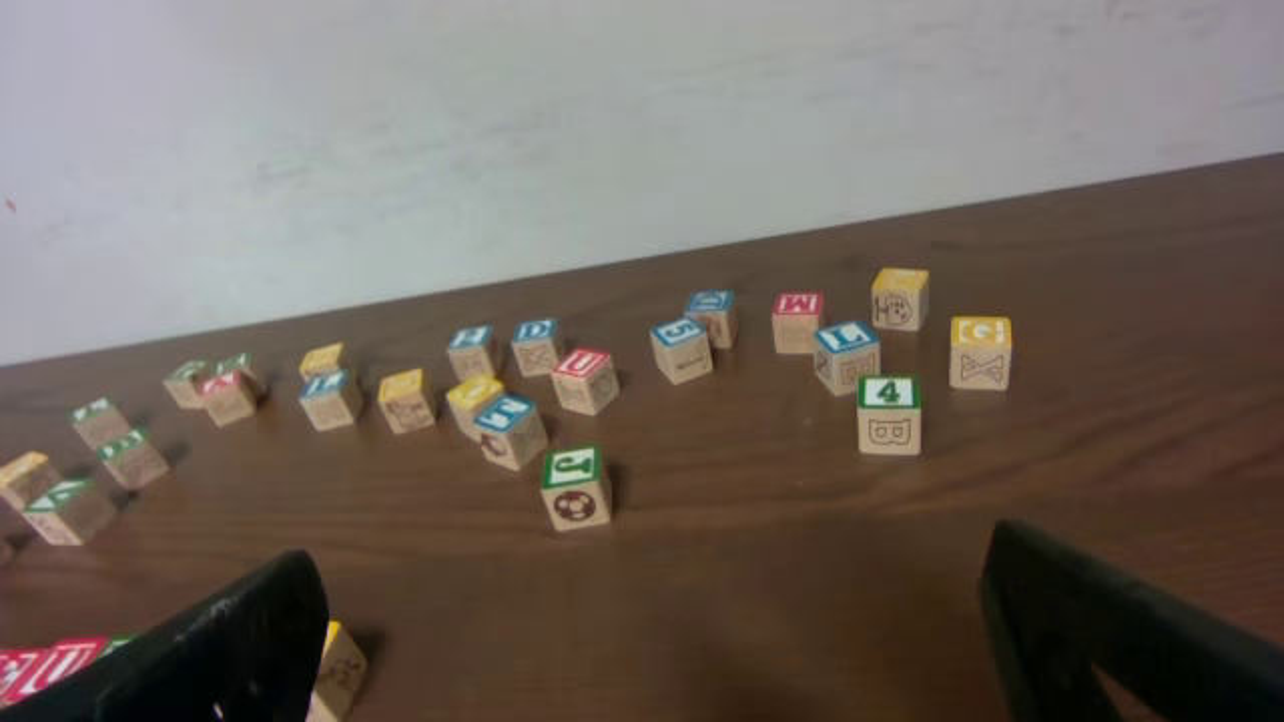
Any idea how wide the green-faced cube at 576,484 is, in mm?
Roughly 34 millimeters.
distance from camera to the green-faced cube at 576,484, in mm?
Approximately 326 millimeters.
